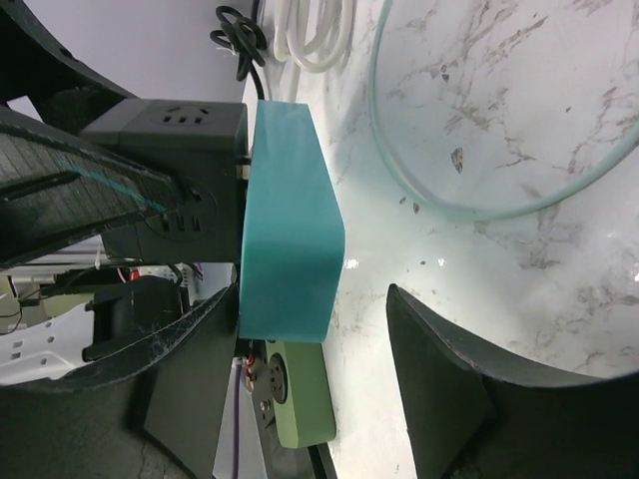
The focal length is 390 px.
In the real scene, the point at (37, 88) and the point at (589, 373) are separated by 26 centimeters, point to point.
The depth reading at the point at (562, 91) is 13 centimeters.
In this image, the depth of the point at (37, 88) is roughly 19 centimeters.
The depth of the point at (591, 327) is 12 centimeters.
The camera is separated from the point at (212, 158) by 15 centimeters.
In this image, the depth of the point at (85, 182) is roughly 14 centimeters.
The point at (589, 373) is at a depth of 12 centimeters.
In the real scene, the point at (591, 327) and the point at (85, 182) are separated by 18 centimeters, point to point.
